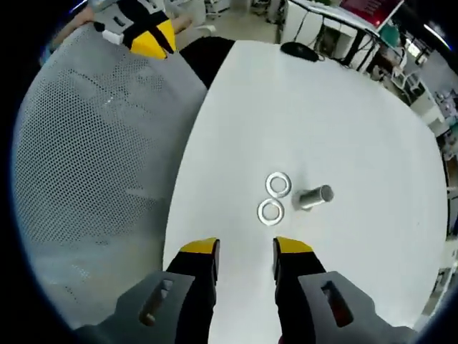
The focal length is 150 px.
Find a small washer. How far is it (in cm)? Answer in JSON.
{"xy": [277, 175], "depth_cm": 20.8}
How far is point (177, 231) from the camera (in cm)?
18.6
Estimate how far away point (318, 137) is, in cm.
22.8
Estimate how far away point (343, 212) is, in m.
0.188
